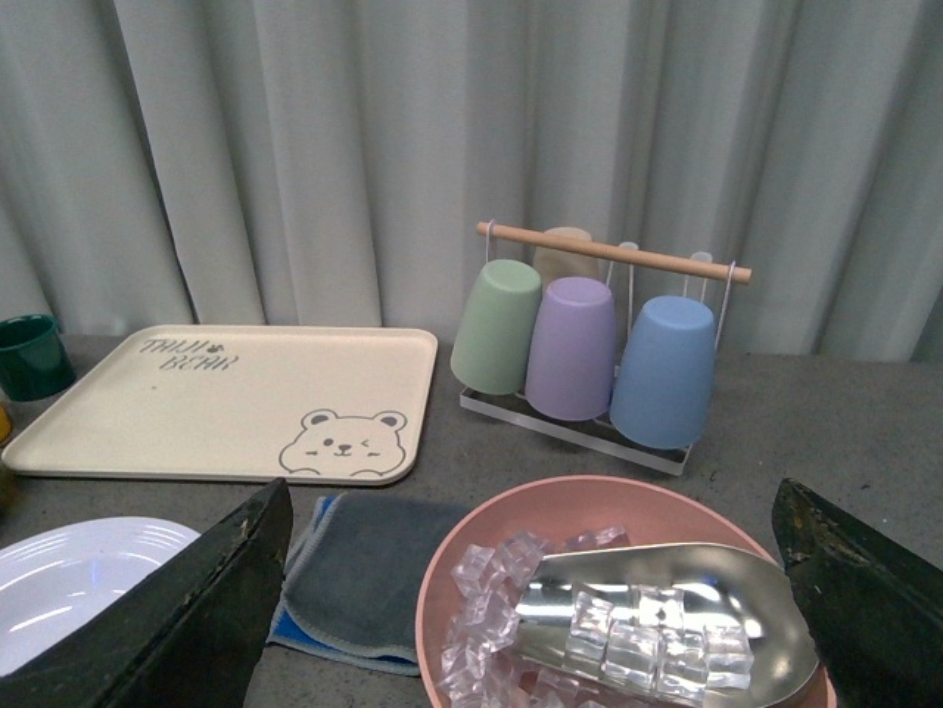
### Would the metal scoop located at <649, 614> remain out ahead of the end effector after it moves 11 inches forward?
no

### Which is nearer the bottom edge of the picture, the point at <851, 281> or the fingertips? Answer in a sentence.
The fingertips are nearer the bottom of the picture than the point at <851, 281>.

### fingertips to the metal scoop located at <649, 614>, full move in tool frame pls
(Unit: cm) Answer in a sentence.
The hand-frame displacement from the fingertips to the metal scoop located at <649, 614> is 8.5 centimeters right, 19.9 centimeters down and 12.4 centimeters forward.

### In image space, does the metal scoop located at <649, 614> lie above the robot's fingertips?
No.

